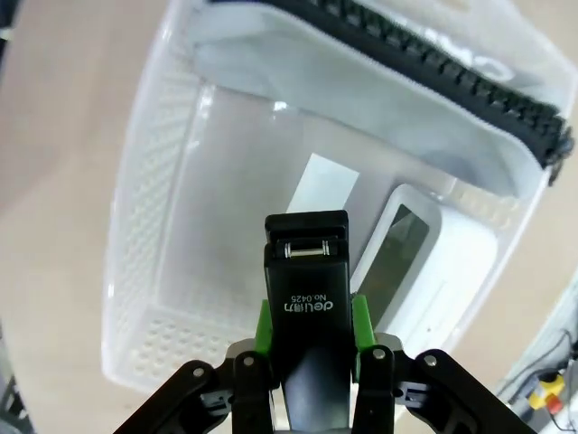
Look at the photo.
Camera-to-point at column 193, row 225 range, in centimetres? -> roughly 22.4 centimetres
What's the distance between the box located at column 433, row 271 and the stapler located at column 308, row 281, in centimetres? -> roughly 9.6 centimetres
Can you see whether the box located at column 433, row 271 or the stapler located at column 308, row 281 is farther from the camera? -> the box
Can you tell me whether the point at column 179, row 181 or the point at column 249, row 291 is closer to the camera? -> the point at column 179, row 181
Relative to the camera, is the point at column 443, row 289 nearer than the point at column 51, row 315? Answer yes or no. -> yes
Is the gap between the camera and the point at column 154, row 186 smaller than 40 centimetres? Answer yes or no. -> yes
